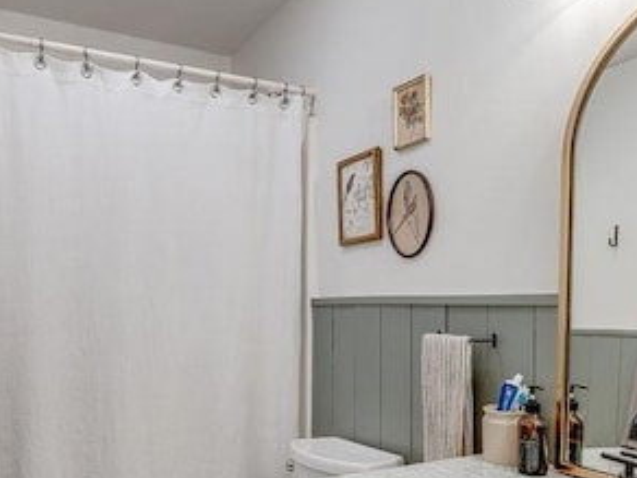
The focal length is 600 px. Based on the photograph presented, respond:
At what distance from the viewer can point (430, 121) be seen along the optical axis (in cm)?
170

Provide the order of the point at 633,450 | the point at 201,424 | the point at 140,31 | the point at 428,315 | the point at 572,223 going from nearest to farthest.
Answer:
the point at 633,450, the point at 572,223, the point at 428,315, the point at 201,424, the point at 140,31

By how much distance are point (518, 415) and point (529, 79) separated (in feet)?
2.51

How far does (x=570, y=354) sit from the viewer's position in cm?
125

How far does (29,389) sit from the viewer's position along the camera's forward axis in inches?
68.1

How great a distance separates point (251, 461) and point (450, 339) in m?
0.95

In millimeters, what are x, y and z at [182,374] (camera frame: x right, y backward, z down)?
(-456, -1951, 457)

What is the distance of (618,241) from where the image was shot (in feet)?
3.91

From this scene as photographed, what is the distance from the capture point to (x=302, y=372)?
222 centimetres

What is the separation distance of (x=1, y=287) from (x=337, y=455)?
3.69 ft

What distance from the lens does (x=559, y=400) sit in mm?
1251

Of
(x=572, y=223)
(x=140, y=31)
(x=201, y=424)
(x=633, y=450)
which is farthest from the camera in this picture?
(x=140, y=31)

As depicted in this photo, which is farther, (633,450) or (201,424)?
(201,424)

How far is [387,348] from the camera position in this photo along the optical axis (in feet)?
5.96

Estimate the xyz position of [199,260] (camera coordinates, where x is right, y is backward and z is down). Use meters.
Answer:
(-0.40, -2.02, 0.08)

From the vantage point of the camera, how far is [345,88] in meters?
2.11

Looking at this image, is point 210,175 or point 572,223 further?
point 210,175

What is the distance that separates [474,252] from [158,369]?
1.07 meters

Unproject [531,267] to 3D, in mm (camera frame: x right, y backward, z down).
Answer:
(490, -1387, 72)

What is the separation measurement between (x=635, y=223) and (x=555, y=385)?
1.23ft

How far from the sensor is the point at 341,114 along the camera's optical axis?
212 cm

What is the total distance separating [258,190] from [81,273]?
2.20ft

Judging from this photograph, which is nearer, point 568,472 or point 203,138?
point 568,472
